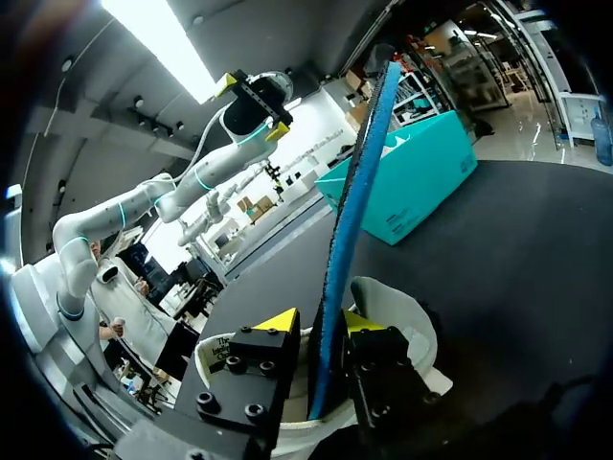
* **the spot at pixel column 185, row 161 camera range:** 391.8cm
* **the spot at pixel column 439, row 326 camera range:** 16.6cm
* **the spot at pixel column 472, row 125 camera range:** 205.6cm
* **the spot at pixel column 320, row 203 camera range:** 121.3cm
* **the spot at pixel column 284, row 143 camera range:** 429.9cm
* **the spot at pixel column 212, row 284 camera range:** 213.4cm
